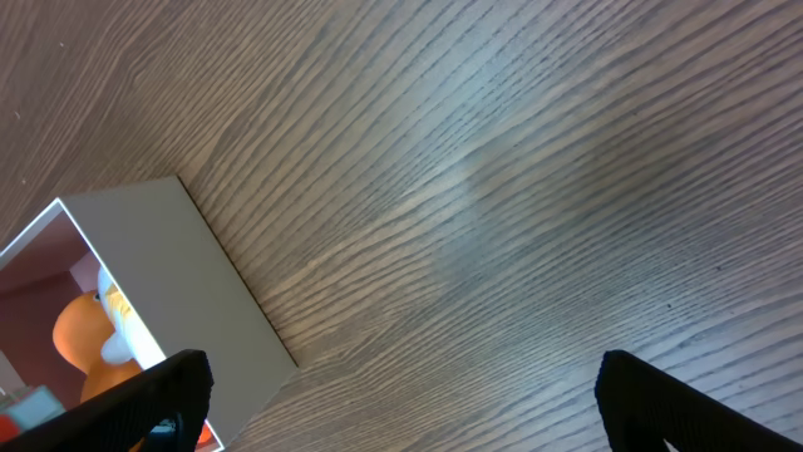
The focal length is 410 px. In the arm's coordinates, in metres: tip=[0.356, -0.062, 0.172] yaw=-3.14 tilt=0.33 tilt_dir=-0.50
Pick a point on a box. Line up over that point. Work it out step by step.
Box: pixel (132, 227)
Spot straight below the gripper: (481, 207)
Error right in the picture ≈ -0.226 m
Error up in the picture ≈ -0.018 m
Picture right, in the arm's axes = (cos(yaw), sin(yaw)) = (cos(-3.14), sin(-3.14)) = (-1.000, -0.002)
Picture up, in the arm's axes = (-sin(yaw), cos(yaw)) = (0.002, -1.000)
Move = error right · picture right + error up · picture up = -0.226 · (-1.000, -0.002) + (-0.018) · (0.002, -1.000) = (0.226, 0.018) m
Goal = tip + move = (0.356, -0.062) + (0.226, 0.018) = (0.582, -0.044) m
Length of the move = √(0.226² + 0.018²) = 0.227 m
Lined up already (within 0.02 m)? 0.227 ≥ 0.02, so no
